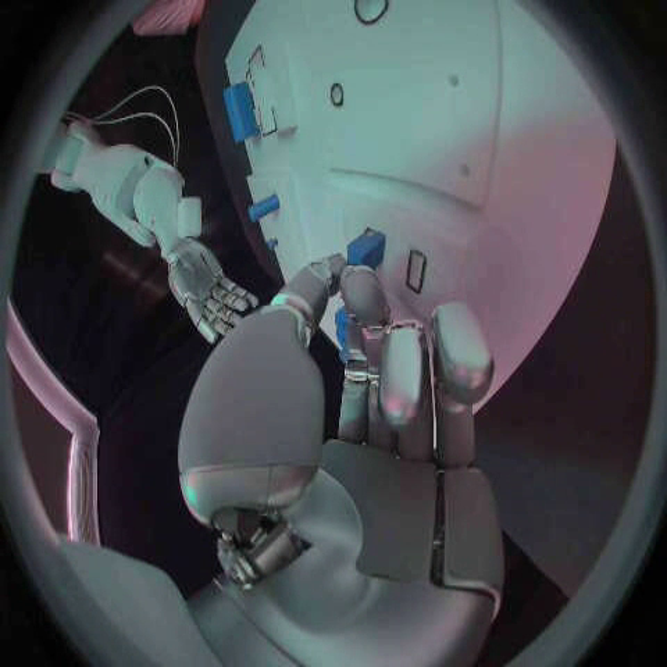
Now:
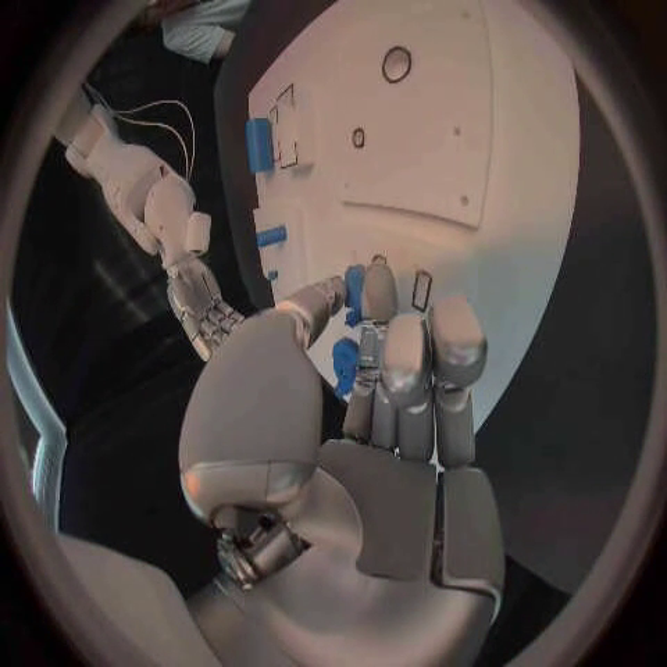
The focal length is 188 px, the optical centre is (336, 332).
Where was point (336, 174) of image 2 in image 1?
[320, 138]
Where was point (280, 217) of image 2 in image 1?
[271, 186]
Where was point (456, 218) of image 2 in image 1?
[456, 193]
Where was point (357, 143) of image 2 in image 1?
[336, 101]
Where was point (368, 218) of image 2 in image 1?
[358, 187]
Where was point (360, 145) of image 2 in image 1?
[339, 102]
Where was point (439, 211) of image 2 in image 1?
[436, 184]
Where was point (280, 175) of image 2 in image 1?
[266, 140]
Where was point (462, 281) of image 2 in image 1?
[462, 265]
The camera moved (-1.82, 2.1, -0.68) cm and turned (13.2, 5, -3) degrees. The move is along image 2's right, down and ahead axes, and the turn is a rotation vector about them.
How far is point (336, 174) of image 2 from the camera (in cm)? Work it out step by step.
Same point in image 1: (320, 138)
Lens distortion: too large to triangulate
Depth by eye ≈ 14.3 cm
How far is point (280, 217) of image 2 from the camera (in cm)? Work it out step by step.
Same point in image 1: (271, 186)
Lens distortion: too large to triangulate
Depth by eye ≈ 24.1 cm
